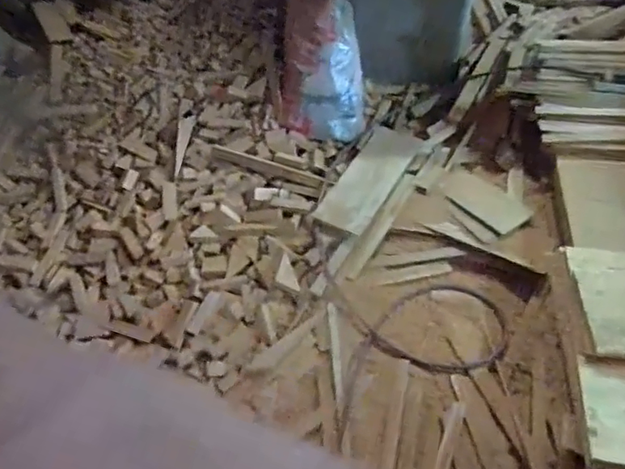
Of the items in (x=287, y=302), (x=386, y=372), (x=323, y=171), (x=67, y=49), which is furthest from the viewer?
(x=67, y=49)

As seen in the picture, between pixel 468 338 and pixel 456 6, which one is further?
pixel 456 6

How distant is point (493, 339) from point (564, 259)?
0.47 meters

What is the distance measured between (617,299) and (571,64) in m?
1.17

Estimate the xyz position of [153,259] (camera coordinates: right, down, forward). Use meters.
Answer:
(-0.490, 0.078, 1.603)

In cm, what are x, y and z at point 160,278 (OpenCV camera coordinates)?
(-45.8, 13.2, 156.9)

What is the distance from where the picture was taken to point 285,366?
145.0cm

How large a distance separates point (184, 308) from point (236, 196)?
1.340 ft

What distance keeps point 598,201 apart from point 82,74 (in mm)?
1784

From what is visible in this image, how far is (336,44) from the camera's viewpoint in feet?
5.76

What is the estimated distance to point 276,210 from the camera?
166.2 centimetres

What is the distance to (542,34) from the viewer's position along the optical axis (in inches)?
85.21

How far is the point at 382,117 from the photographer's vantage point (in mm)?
1908

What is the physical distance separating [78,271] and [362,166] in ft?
3.11

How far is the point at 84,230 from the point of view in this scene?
1.67 m

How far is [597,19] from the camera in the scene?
7.304 feet

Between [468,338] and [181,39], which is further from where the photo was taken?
[181,39]

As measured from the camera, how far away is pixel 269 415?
1383 mm

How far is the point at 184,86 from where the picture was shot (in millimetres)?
1875

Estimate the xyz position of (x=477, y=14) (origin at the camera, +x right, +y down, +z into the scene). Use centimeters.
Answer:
(61.2, -81.6, 191.0)

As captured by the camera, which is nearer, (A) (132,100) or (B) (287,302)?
(B) (287,302)

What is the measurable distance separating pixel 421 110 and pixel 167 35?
1.03 meters

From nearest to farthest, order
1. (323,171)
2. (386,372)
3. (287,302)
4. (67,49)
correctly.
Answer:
(386,372), (287,302), (323,171), (67,49)
